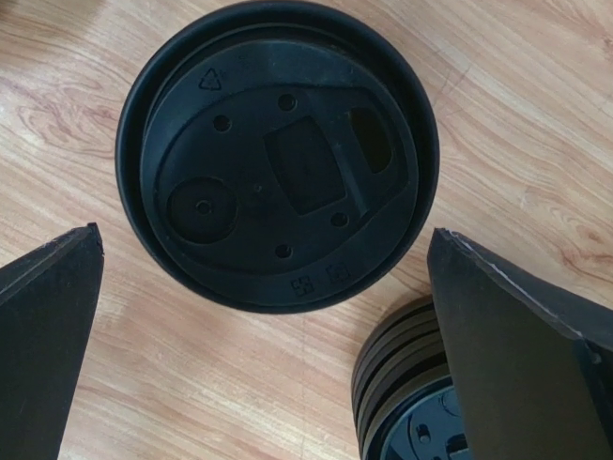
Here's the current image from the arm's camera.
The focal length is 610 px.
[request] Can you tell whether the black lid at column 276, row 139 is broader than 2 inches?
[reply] Yes.
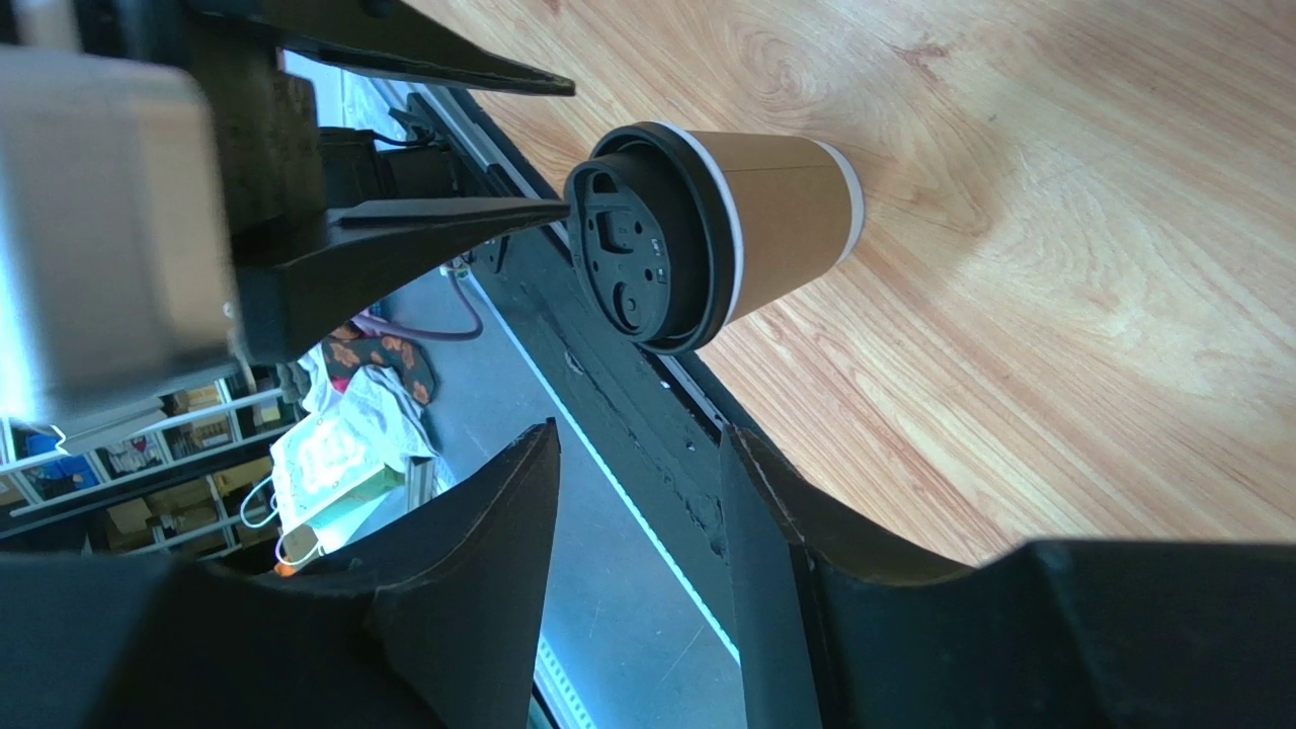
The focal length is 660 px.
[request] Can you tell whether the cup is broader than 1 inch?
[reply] Yes.
